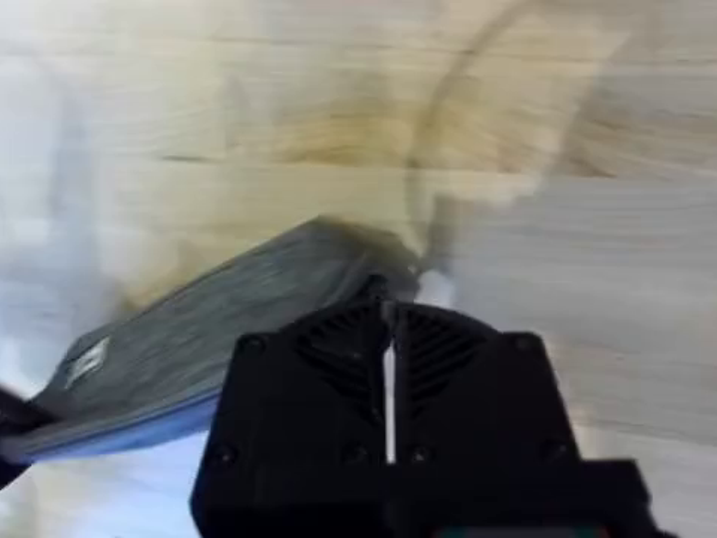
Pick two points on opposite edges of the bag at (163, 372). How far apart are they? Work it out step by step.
Actual size ≈ 23.8 cm
Edge pixels: (6, 454), (406, 247)
Size in the image = √((406 − 6)² + (454 − 247)²) = 450 px
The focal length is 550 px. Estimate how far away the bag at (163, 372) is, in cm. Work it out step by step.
Depth = focal length × actual size ÷ size in the image = 550 × 23.8 ÷ 450 = 29.1 cm
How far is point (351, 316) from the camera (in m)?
0.167
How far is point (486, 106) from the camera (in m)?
0.271
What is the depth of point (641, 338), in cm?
28.1
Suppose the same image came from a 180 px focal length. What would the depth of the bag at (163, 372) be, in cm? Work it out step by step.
Depth = focal length × actual size ÷ size in the image = 180 × 23.8 ÷ 450 = 9.5 cm
